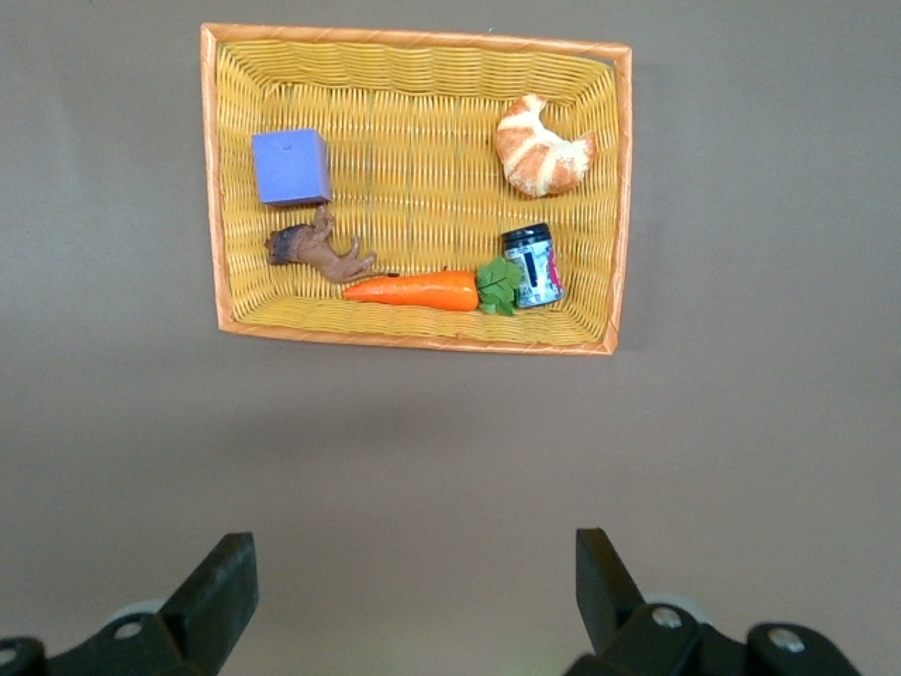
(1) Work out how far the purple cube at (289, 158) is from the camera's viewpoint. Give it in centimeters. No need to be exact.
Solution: About 51 cm.
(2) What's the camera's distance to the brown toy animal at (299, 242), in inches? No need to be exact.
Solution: About 22 in.
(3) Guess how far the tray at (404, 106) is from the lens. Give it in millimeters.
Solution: About 558 mm.
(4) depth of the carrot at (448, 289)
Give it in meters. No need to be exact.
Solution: About 0.56 m.
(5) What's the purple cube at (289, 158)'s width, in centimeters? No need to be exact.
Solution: About 6 cm.
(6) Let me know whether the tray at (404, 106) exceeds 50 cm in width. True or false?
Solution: False.
